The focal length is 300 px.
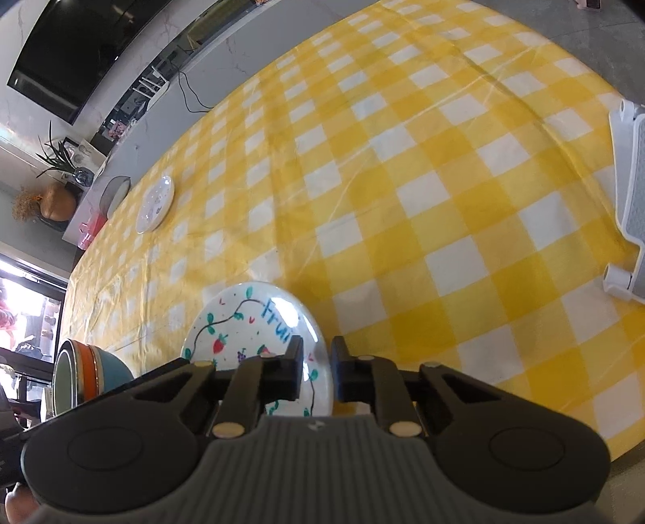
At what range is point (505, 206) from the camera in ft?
0.50

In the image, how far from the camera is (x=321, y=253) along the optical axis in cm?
21.7

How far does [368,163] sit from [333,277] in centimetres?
9.4

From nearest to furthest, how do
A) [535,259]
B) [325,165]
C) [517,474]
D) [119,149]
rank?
[517,474] → [535,259] → [325,165] → [119,149]

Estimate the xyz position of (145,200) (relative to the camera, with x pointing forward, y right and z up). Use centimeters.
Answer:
(42.8, -28.4, 11.7)

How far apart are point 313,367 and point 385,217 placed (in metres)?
0.11

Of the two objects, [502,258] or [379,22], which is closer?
[502,258]

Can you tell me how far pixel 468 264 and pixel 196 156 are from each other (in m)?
0.40

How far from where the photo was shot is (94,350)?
240 mm

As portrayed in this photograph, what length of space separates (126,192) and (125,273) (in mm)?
1288

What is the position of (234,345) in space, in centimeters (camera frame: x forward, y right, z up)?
(19.7, -5.7, -5.0)

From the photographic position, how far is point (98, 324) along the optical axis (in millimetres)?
429

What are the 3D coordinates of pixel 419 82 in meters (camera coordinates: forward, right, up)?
(0.222, 0.091, 0.171)

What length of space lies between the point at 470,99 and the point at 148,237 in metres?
0.44

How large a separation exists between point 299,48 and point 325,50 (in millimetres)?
77

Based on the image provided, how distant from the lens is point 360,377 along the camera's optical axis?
0.298ft

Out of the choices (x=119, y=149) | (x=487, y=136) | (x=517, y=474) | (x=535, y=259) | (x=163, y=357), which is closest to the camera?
(x=517, y=474)

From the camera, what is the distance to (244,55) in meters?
1.25

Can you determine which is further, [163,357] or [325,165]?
[163,357]

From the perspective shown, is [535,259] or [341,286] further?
[341,286]

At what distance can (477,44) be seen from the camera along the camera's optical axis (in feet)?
0.66

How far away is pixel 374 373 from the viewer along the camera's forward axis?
85 millimetres

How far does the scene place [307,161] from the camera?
10.26 inches
